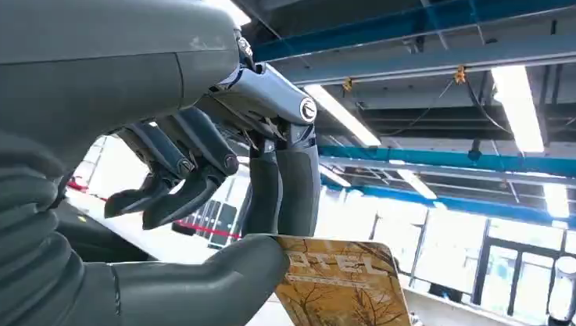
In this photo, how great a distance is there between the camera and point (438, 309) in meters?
2.230

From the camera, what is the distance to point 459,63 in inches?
91.07

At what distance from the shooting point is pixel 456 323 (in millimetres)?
2123

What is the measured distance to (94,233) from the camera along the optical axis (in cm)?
68.9
